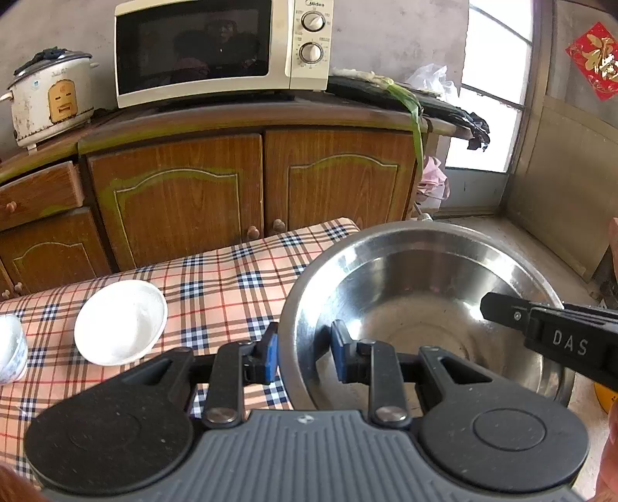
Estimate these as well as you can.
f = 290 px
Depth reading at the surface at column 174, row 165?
Depth: 0.508 m.
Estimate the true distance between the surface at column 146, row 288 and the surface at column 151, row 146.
Just about 0.284 m.
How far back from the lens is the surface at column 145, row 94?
I'd estimate 0.457 m.
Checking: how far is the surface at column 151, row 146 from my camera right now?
Roughly 0.469 m.
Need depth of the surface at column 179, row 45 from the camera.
Approximately 0.415 m.
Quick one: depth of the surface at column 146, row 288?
Estimated at 0.389 m.
